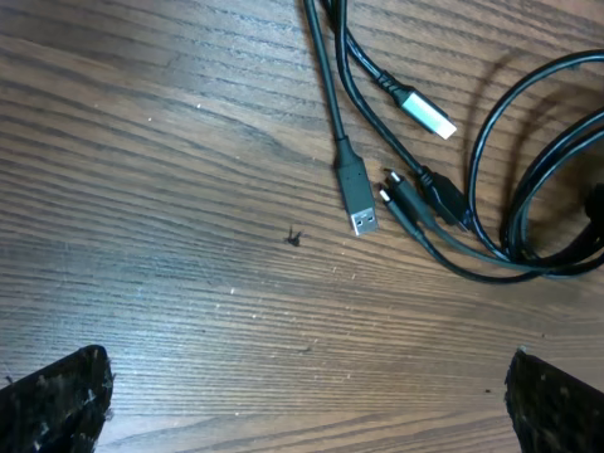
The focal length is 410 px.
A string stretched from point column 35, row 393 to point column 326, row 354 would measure 18.0 cm.
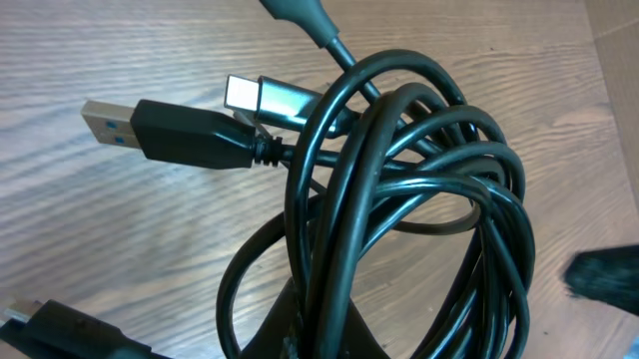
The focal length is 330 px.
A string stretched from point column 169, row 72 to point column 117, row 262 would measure 13.8 cm.
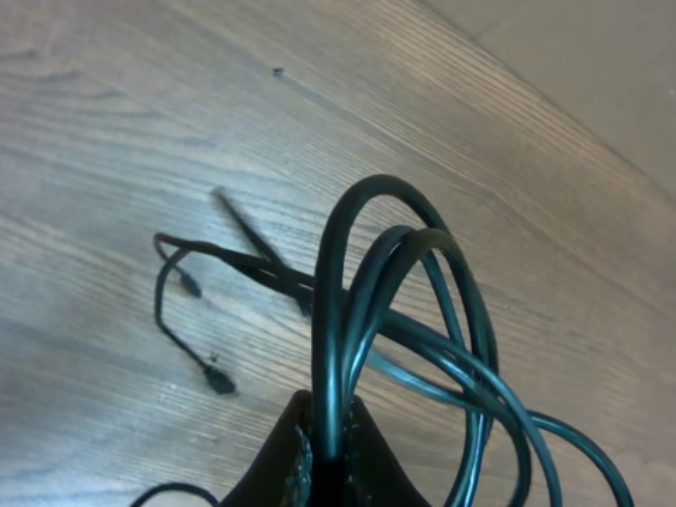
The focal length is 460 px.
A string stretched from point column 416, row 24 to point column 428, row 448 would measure 45.4 cm.
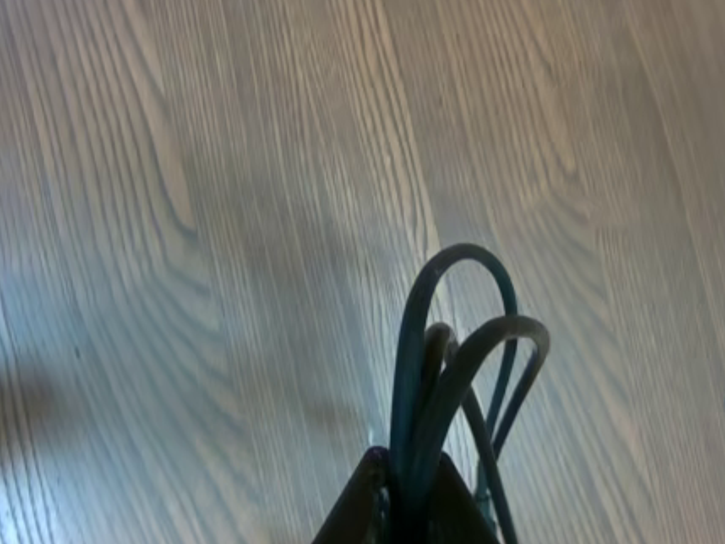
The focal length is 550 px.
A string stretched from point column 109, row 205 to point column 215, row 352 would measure 11.6 cm.
